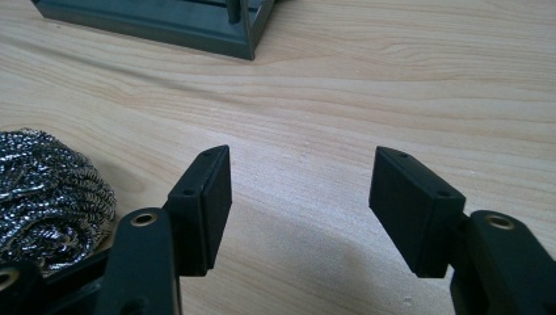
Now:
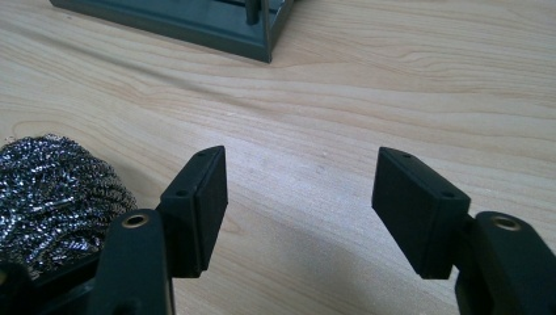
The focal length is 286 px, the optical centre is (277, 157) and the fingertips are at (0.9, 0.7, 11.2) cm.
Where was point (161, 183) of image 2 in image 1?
[143, 178]
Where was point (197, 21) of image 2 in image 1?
[181, 23]
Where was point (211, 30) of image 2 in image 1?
[195, 31]
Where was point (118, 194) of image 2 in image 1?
[93, 185]
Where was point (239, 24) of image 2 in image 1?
[221, 24]
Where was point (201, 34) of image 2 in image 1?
[185, 36]
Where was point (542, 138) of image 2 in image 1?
[524, 119]
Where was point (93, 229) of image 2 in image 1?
[65, 217]
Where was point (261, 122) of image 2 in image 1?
[243, 116]
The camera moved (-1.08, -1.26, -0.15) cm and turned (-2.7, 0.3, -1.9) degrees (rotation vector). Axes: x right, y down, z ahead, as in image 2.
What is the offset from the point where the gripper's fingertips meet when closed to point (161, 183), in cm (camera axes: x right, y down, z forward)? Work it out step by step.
Match in image 1: (143, 178)
Lens distortion: small
With the camera's turn undone = (143, 178) rotated by (2.7, -0.3, 1.9) degrees = (141, 160)
Shift in y = 160 - 183 = -23 px
Pixels from centre = 160 - 157 = 3 px
Depth = (focal length * move down - pixels from centre * move ahead) / shift = (286 * (-1.26) - 3 * (-0.15)) / (-23) = (-360.36 - (-0.45)) / (-23) = -359.91 / (-23) = 15.6 cm
Right of the camera = (x - centre x) * depth / focal length = (161 - 277) * 15.6 / 286 = -6.3 cm
Down from the camera = (y - centre y) * depth / focal length = (183 - 157) * 15.6 / 286 = 1.4 cm
From the fingertips = (right, down, depth) - fingertips = (-6.3, 1.4, 15.6) - (0.9, 0.7, 11.2) = (-7.2, 0.7, 4.4) cm
Is that point where the fingertips would close? no
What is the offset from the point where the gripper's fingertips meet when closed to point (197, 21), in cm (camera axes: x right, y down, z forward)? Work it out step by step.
Match in image 1: (181, 23)
Lens distortion: small
With the camera's turn undone = (181, 23) rotated by (2.7, -0.3, 1.9) degrees = (182, 3)
Shift in y = 3 - 21 = -18 px
Pixels from centre = 3 - 157 = -154 px
Depth = (focal length * move down - pixels from centre * move ahead) / shift = (286 * (-1.26) - (-154) * (-0.15)) / (-18) = (-360.36 - 23.1) / (-18) = -383.46 / (-18) = 21.3 cm
Right of the camera = (x - centre x) * depth / focal length = (197 - 277) * 21.3 / 286 = -6.0 cm
Down from the camera = (y - centre y) * depth / focal length = (21 - 157) * 21.3 / 286 = -10.1 cm
From the fingertips = (right, down, depth) - fingertips = (-6.0, -10.1, 21.3) - (0.9, 0.7, 11.2) = (-6.9, -10.8, 10.1) cm
Is that point where the fingertips would close? no
